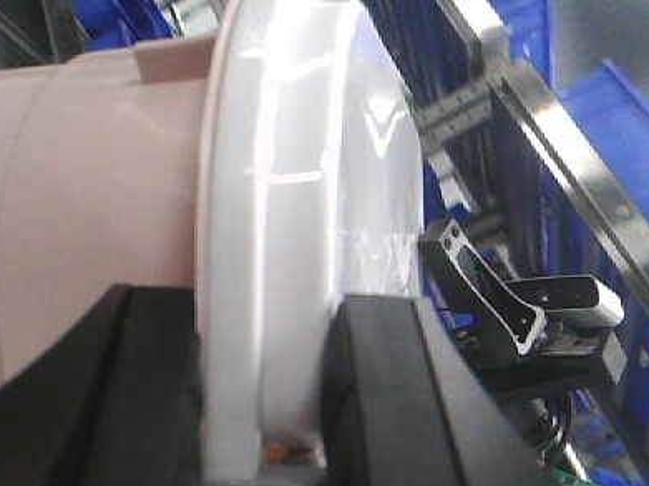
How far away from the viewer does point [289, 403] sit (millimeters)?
110 millimeters.
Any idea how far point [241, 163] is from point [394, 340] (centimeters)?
3.1 centimeters.
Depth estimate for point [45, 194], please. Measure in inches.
6.0 inches.
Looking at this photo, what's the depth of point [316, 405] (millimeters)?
112 millimeters.
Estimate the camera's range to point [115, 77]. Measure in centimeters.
17.0 centimeters.
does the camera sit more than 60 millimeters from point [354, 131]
Yes.
